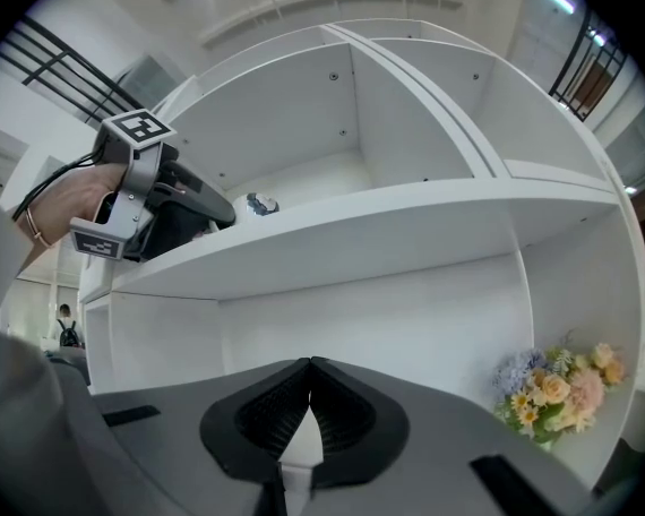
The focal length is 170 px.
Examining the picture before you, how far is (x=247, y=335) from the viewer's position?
1.051 feet

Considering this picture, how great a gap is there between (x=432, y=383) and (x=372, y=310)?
18.0 cm

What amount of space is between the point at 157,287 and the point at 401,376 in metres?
0.399

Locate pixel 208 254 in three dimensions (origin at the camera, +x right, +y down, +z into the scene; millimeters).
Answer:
(-73, -3, 96)

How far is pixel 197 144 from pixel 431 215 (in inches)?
17.35

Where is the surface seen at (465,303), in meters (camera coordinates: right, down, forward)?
(0.267, 0.080, 0.259)

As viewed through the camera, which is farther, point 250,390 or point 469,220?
point 469,220

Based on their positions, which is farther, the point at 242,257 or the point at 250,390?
the point at 242,257

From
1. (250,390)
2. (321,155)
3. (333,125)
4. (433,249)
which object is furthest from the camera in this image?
(321,155)

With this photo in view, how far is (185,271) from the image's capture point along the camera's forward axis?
0.119 meters

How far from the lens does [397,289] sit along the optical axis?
0.291 meters

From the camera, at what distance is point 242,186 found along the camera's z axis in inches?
16.91

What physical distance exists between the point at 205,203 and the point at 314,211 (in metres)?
0.161

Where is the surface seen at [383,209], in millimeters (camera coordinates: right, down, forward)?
(29, -23, 79)

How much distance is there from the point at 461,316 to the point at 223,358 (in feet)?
1.613

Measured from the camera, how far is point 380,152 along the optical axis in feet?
0.792

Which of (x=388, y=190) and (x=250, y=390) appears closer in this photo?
(x=250, y=390)

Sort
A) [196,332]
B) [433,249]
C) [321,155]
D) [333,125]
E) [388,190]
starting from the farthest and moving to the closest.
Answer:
[321,155]
[333,125]
[196,332]
[433,249]
[388,190]

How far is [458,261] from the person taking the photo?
0.274 metres

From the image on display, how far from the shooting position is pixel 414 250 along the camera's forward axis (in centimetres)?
15.8

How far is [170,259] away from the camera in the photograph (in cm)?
10.4

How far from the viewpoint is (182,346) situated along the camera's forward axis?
0.220 m

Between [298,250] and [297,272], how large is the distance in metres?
0.068
